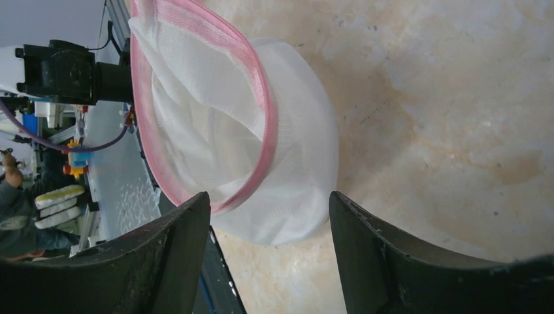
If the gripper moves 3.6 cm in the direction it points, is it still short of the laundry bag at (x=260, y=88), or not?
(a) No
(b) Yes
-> (a) No
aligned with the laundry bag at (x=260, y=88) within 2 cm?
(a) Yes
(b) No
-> (b) No
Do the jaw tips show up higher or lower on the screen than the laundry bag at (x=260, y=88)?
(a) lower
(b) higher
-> (a) lower
